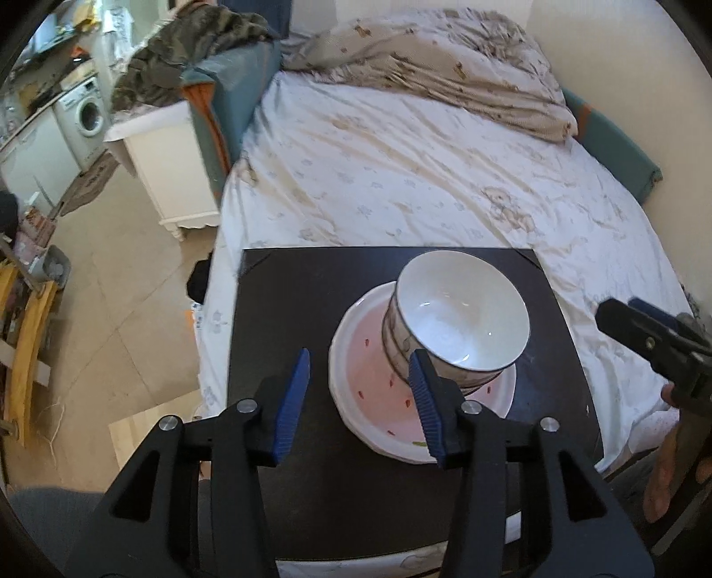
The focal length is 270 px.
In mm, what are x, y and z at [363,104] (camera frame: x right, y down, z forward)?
(18, -561, 717)

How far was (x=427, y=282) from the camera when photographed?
8.23 inches

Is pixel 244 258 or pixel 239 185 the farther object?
pixel 239 185

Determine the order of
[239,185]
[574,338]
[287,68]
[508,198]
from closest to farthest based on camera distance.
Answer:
1. [574,338]
2. [239,185]
3. [508,198]
4. [287,68]

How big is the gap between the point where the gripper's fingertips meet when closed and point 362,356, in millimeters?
150

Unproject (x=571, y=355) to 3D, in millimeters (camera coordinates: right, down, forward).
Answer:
(329, 108, 318)

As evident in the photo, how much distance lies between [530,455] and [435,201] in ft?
1.565

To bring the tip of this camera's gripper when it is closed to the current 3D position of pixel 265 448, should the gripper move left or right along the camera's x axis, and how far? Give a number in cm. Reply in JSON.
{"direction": "left", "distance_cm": 2.5}

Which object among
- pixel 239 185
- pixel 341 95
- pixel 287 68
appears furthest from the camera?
pixel 287 68

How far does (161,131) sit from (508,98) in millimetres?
1184

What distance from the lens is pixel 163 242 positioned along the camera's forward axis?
3.072 feet

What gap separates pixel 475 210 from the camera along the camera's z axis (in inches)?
18.66

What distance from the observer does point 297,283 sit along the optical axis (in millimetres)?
347

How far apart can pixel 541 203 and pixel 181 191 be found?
3.381 ft

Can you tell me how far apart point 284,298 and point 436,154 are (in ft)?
1.559

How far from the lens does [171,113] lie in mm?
479

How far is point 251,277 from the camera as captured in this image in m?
0.345

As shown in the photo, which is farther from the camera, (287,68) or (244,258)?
(287,68)

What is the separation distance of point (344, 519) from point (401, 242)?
373 millimetres

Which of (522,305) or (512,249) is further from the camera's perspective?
(512,249)

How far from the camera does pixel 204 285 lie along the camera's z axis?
555 millimetres

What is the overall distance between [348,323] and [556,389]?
30.5 cm

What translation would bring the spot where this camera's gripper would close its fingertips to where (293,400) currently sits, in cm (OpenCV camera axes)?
(-2.2, 0.6, -4.1)

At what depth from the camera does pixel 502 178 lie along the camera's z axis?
0.530m

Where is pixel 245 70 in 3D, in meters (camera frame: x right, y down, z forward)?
(-0.245, -0.467, 0.421)

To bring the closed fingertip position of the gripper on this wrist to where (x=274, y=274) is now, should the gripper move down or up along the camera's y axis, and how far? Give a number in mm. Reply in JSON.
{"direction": "up", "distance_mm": 49}

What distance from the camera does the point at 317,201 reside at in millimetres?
438
